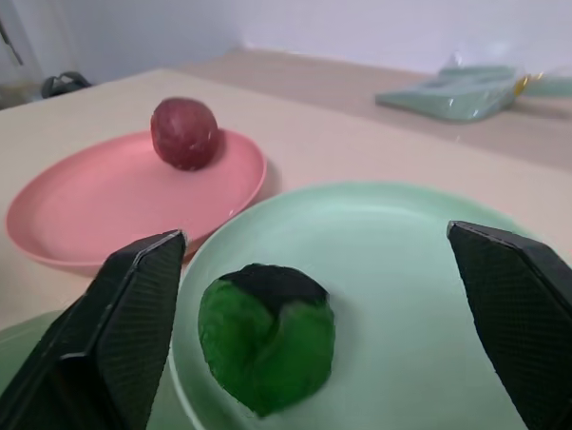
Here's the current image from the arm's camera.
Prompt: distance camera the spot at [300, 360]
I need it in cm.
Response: It's about 14.0 centimeters away.

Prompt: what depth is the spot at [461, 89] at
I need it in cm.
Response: 40.7 centimeters or so.

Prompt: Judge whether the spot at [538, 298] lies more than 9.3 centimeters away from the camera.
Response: no

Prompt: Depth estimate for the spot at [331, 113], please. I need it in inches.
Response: 17.2 inches.

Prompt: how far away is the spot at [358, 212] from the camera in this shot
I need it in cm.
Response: The depth is 25.2 centimeters.

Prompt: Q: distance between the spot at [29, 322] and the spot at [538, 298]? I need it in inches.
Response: Roughly 9.4 inches.

